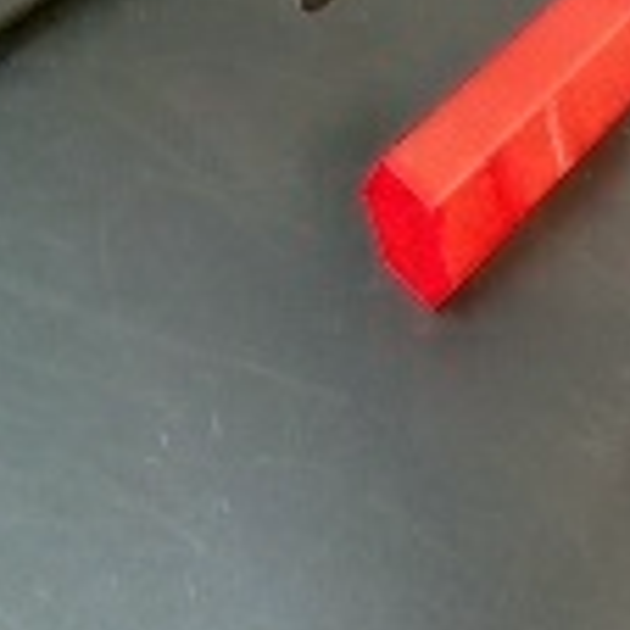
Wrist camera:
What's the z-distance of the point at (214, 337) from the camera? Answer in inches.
The point at (214, 337) sits about 6.0 inches away.
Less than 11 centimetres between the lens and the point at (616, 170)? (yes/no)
no
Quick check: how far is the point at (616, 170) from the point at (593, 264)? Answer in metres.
Approximately 0.019 metres.
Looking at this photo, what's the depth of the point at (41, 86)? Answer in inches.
Roughly 7.3 inches.
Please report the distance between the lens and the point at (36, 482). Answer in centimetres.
It's 14.4 centimetres away.
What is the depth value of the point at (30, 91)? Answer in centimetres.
Close to 18.6 centimetres.
